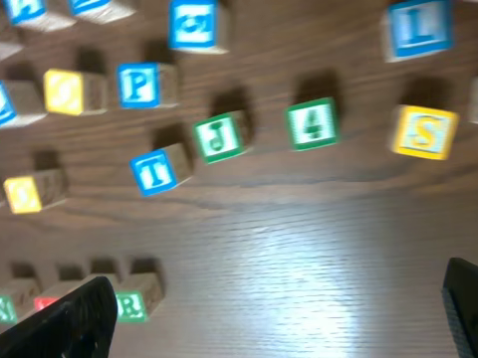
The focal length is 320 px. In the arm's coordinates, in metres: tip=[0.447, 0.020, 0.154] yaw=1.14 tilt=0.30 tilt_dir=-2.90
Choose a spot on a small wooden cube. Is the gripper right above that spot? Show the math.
Small wooden cube: pixel (9, 299)
Where the gripper would land: (309, 183)
Offset right in the image ≈ -0.277 m
Offset up in the image ≈ -0.122 m
Image right, in the arm's axes = (cos(yaw), sin(yaw)) = (cos(1.14), sin(1.14)) = (0.418, 0.909)
Image up, in the arm's axes = (-sin(yaw), cos(yaw)) = (-0.909, 0.418)
Move = offset right × image right + offset up × image up = -0.277 × (0.418, 0.909) + (-0.122) × (-0.909, 0.418) = (-0.005, -0.303) m
Goal = tip + move = (0.447, 0.020) + (-0.005, -0.303) = (0.442, -0.283) m
Length of the move = √((-0.005)² + (-0.303)²) = 0.303 m
Lined up (within 0.02 m)? 0.303 ≥ 0.02, so no
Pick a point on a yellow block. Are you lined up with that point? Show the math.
Yellow block: pixel (427, 124)
Where the gripper would land: (309, 183)
Offset right in the image ≈ 0.073 m
Offset up in the image ≈ 0.047 m
Image right, in the arm's axes = (cos(yaw), sin(yaw)) = (cos(1.14), sin(1.14)) = (0.418, 0.909)
Image up, in the arm's axes = (-sin(yaw), cos(yaw)) = (-0.909, 0.418)
Move = offset right × image right + offset up × image up = 0.073 × (0.418, 0.909) + 0.047 × (-0.909, 0.418) = (-0.012, 0.086) m
Goal = tip + move = (0.447, 0.020) + (-0.012, 0.086) = (0.435, 0.106) m
Length of the move = √((-0.012)² + 0.086²) = 0.087 m
Lined up (within 0.02 m)? 0.087 ≥ 0.02, so no
